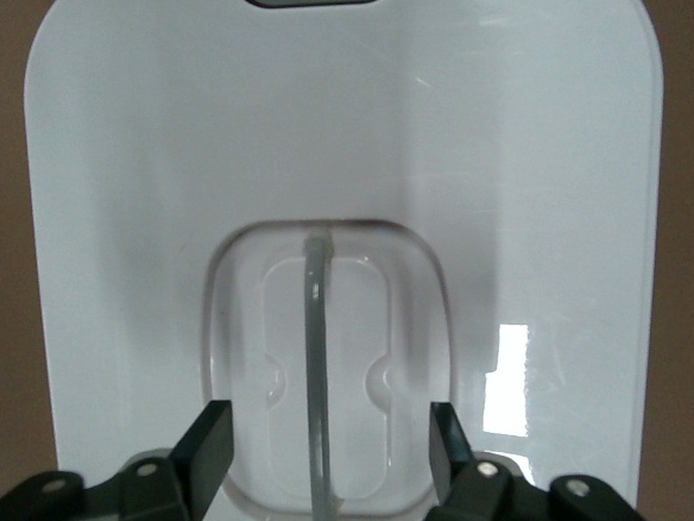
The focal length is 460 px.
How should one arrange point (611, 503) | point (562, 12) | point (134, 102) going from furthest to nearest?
point (134, 102), point (562, 12), point (611, 503)

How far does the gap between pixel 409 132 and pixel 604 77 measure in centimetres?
6.6

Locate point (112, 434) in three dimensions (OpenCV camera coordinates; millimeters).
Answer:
(-98, 73, 194)

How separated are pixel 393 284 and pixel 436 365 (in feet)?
0.117

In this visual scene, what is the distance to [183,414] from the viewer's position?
0.620ft

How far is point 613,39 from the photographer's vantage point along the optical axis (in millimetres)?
147

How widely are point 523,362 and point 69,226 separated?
0.594ft

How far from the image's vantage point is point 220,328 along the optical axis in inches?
7.25

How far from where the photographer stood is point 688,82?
5.92 inches

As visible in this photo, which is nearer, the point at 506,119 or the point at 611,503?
the point at 611,503

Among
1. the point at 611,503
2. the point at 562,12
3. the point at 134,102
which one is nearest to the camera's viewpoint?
the point at 611,503

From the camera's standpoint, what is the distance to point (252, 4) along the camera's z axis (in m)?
0.159

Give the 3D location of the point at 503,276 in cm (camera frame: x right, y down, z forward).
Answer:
(5.6, 0.6, 16.4)

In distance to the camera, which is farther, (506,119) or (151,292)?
(151,292)

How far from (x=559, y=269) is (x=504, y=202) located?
0.031 metres

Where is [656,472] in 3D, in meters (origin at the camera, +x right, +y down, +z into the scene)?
(0.121, 0.083, 0.175)

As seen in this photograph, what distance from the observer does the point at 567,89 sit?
0.495 feet

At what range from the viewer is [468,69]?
0.504ft

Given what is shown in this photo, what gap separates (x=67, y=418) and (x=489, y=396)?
0.173 meters

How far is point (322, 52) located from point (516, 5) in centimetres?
6.6

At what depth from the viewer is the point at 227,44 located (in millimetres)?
161

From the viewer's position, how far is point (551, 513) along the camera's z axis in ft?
0.329
